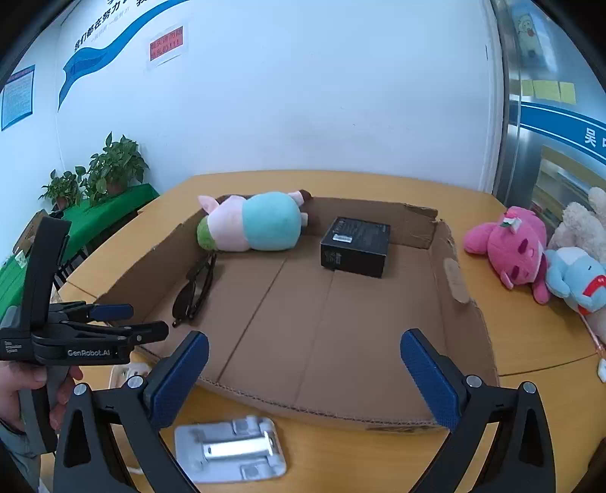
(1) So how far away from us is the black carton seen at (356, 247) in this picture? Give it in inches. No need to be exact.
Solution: Approximately 13in.
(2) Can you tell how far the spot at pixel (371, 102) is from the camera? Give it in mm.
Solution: Approximately 647mm.
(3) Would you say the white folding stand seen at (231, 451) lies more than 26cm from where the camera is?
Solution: No.
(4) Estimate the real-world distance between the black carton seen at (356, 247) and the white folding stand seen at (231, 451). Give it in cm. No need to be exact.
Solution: Approximately 30cm.
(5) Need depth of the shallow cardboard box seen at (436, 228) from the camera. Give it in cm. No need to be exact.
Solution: Approximately 37cm.
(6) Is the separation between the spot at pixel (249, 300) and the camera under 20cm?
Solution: No.
